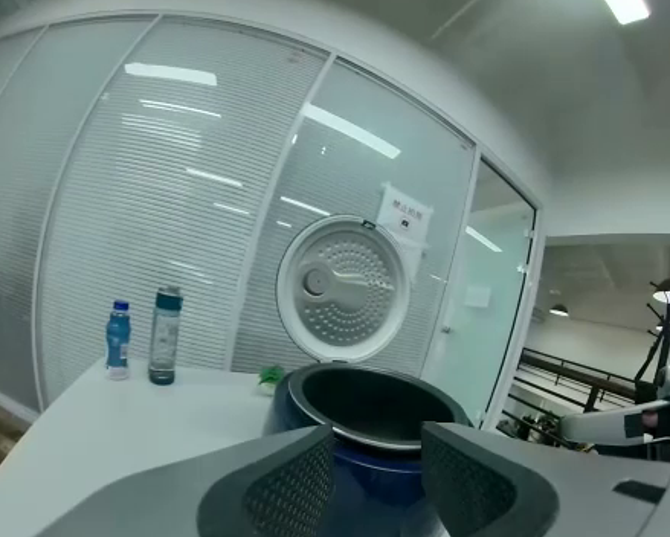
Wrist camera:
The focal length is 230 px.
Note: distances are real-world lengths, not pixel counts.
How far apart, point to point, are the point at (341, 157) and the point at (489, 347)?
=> ~6.3 ft
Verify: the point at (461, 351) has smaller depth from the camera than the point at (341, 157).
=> no
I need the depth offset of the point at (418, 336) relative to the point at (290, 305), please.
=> ~3.0 ft
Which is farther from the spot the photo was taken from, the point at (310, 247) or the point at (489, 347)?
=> the point at (489, 347)
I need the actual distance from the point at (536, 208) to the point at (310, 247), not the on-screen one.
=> ~7.5 ft
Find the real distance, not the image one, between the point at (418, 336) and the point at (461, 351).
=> ~3.6 ft
